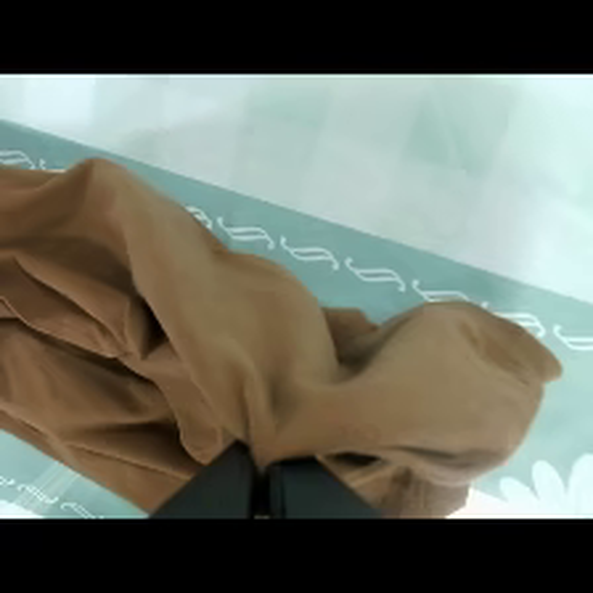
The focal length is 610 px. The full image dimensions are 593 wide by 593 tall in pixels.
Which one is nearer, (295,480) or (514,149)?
(295,480)

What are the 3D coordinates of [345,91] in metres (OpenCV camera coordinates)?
(0.042, -0.114, 0.292)

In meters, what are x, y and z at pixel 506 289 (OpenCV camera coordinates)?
(0.127, -0.020, 0.309)

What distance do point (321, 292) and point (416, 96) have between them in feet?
0.360

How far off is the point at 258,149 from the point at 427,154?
85 millimetres

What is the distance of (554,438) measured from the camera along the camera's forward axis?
33.2cm

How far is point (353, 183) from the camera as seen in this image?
0.308 m

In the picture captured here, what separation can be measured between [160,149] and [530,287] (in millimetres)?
206

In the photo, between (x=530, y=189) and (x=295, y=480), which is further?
(x=530, y=189)

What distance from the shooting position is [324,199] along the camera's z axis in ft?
1.035

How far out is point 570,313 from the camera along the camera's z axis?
1.002 ft

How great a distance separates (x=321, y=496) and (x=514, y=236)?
209mm

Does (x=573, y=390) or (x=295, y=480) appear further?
(x=573, y=390)

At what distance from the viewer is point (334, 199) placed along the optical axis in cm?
31.4

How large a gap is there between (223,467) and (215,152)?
206 mm

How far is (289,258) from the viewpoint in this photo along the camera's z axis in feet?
1.092

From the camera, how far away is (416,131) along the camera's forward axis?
0.953 ft

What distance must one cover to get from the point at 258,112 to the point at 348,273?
0.096 meters

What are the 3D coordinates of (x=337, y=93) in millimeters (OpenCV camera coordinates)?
(39, -114, 293)

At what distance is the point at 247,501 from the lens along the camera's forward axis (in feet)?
0.462

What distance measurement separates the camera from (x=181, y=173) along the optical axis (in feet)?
1.083
